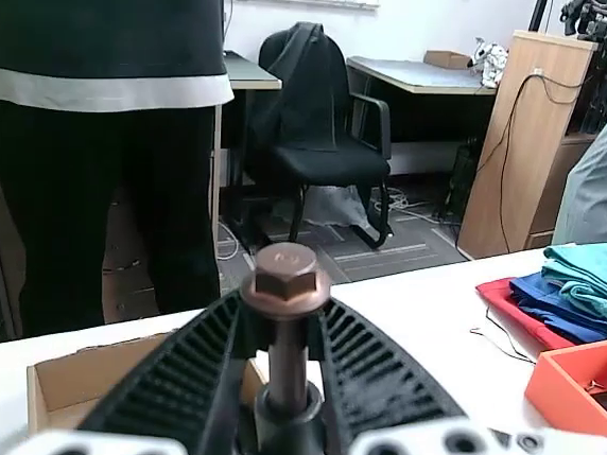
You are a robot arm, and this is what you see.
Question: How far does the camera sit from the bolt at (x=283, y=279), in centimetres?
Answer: 11.7 centimetres

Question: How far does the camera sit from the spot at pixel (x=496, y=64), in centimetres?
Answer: 228.4 centimetres

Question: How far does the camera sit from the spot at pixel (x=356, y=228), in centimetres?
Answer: 240.7 centimetres

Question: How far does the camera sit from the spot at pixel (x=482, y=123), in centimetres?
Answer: 279.7 centimetres

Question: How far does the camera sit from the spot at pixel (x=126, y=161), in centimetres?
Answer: 94.3 centimetres

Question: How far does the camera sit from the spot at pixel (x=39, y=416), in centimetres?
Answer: 33.8 centimetres

